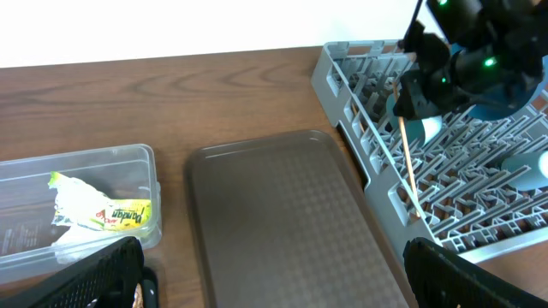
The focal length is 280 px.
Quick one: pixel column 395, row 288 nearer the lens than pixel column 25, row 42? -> yes
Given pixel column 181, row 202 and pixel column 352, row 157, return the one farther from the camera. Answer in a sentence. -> Pixel column 352, row 157 is farther.
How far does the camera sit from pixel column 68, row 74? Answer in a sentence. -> It's about 23.0 inches away.
